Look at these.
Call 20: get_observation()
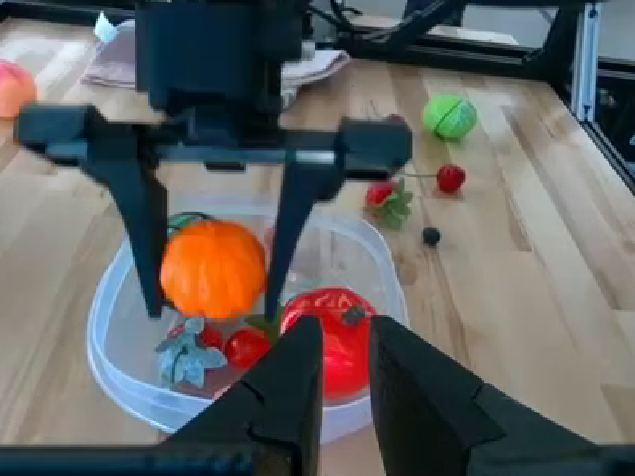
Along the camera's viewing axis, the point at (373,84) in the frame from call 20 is 666 millimetres out.
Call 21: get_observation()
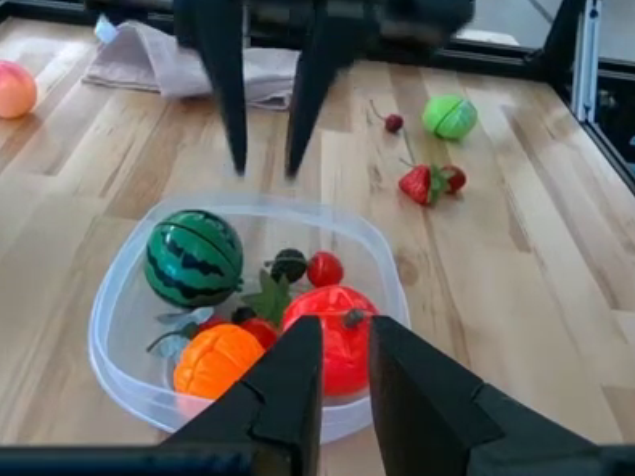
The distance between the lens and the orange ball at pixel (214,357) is 263 millimetres.
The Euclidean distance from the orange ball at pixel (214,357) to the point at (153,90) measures 407 millimetres.
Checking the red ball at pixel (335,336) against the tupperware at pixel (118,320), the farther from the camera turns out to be the tupperware.
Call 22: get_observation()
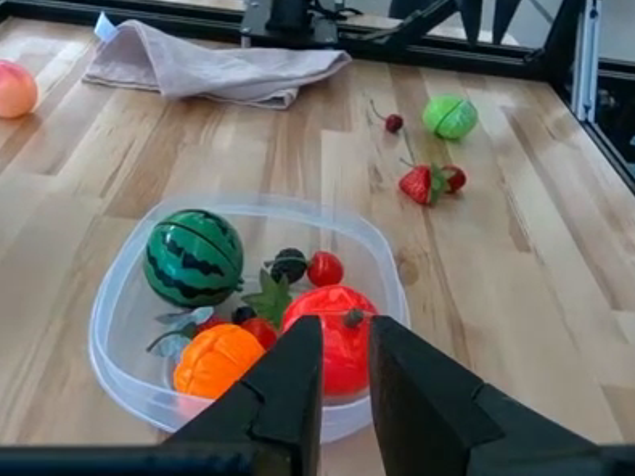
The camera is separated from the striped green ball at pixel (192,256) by 310 millimetres.
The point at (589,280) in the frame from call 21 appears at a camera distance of 419 millimetres.
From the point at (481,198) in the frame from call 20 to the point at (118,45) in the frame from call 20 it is 430 millimetres.
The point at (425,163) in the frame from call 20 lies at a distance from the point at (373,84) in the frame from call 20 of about 187 millimetres.
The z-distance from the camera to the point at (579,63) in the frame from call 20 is 680 millimetres.
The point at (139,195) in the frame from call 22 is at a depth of 433 millimetres.
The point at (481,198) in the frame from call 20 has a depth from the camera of 493 millimetres.
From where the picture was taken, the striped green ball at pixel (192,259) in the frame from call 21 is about 311 millimetres away.
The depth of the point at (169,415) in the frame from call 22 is 258 millimetres.
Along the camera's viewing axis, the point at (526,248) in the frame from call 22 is 442 millimetres out.
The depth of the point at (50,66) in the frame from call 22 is 599 millimetres.
